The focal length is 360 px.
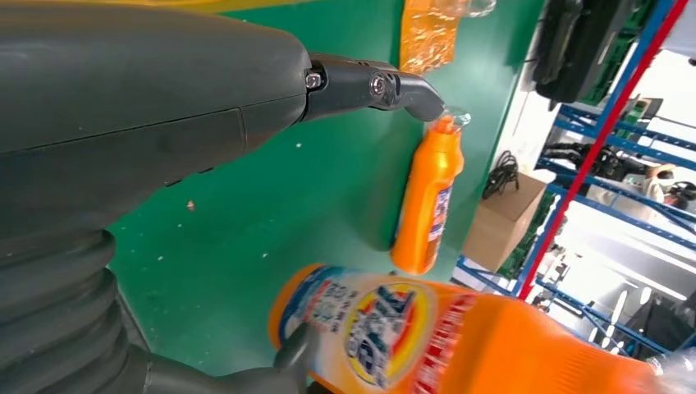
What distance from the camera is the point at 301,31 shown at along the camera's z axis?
0.279 m

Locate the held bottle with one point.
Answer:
(427, 337)
